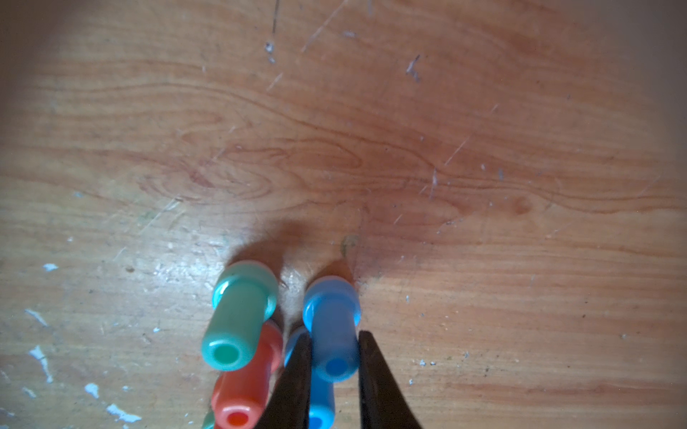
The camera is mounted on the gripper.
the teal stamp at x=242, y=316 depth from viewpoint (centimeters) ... 8.3
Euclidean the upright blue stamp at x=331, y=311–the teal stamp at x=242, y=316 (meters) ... 0.033
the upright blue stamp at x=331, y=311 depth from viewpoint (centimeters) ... 9.5
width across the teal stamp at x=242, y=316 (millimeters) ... 19
